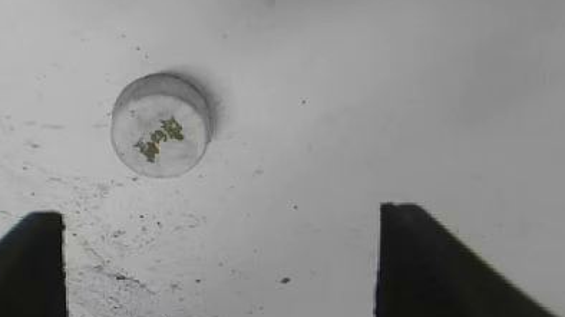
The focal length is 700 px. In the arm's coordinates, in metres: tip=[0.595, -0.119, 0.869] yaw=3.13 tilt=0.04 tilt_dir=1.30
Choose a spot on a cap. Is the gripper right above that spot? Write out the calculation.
Cap: at (162, 122)
Spot straight below the gripper: (223, 58)
Offset right in the picture ≈ -0.017 m
Offset up in the picture ≈ -0.015 m
Picture right, in the arm's axes = (cos(yaw), sin(yaw)) = (cos(3.13), sin(3.13)) = (-1.000, 0.012)
Picture up, in the arm's axes = (-sin(yaw), cos(yaw)) = (-0.012, -1.000)
Move = offset right × picture right + offset up × picture up = -0.017 × (-1.000, 0.012) + (-0.015) × (-0.012, -1.000) = (0.017, 0.015) m
Goal = tip + move = (0.595, -0.119) + (0.017, 0.015) = (0.612, -0.104) m
Distance to move = √(0.017² + 0.015²) = 0.023 m
Lined up (within 0.02 m)? 0.023 ≥ 0.02, so no
